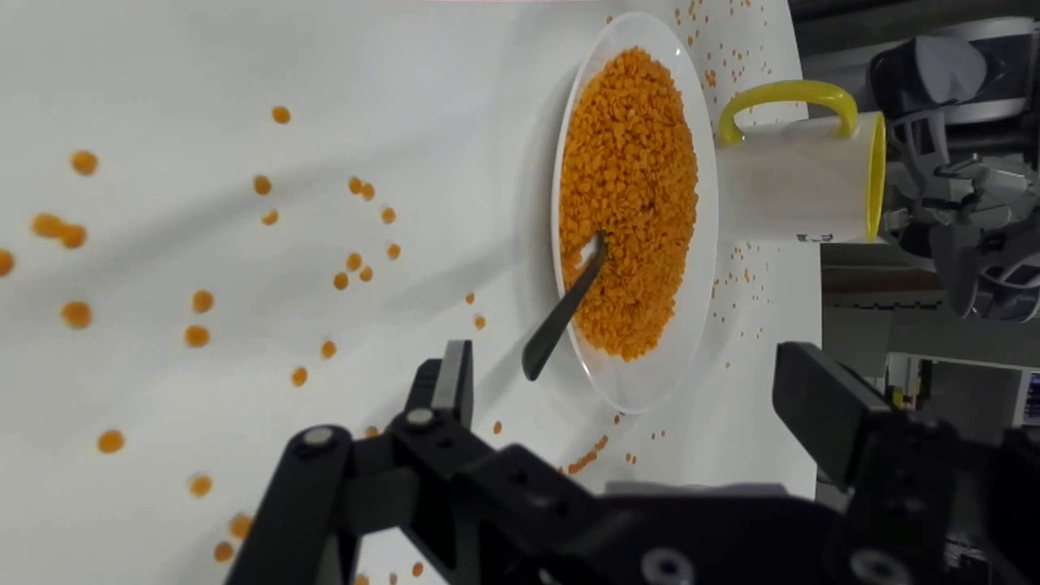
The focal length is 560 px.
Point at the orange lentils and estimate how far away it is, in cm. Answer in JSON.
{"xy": [638, 171], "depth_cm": 24.8}
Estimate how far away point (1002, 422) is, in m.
2.027
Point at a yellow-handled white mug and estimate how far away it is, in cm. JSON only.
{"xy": [792, 187], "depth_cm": 34.1}
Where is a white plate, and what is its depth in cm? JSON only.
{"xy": [642, 388], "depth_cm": 28.2}
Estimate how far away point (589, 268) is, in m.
0.230
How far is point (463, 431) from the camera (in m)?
0.110
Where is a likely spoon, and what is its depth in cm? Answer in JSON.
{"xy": [561, 321], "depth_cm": 19.4}
